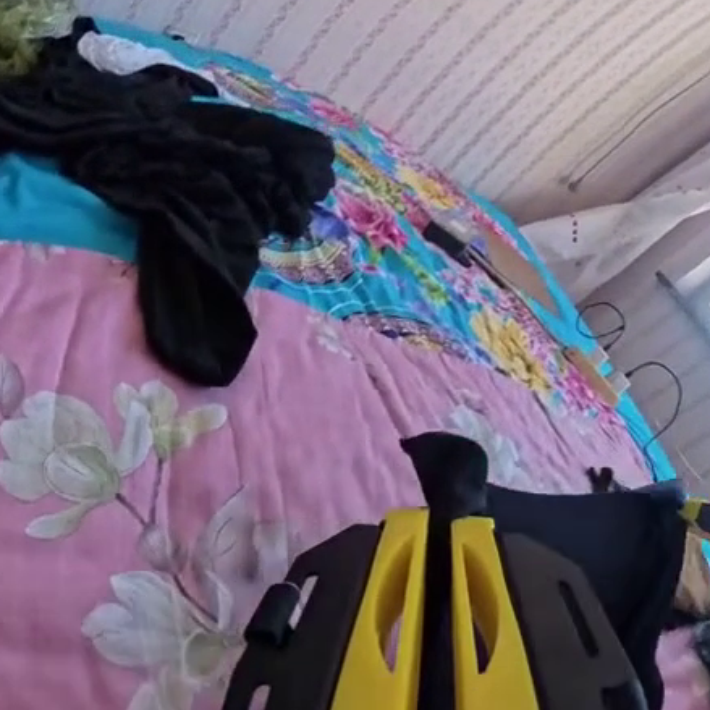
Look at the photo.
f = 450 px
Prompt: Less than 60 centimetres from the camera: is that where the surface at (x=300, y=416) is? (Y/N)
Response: Y

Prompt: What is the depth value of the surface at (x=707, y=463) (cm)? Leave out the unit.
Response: 120.9

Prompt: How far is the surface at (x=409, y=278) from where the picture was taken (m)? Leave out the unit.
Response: 0.686

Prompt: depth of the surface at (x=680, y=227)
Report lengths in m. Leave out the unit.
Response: 1.506

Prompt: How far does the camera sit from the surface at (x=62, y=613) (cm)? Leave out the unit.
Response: 17.5

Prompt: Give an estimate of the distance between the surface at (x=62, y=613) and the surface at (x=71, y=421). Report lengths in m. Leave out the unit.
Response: 0.113

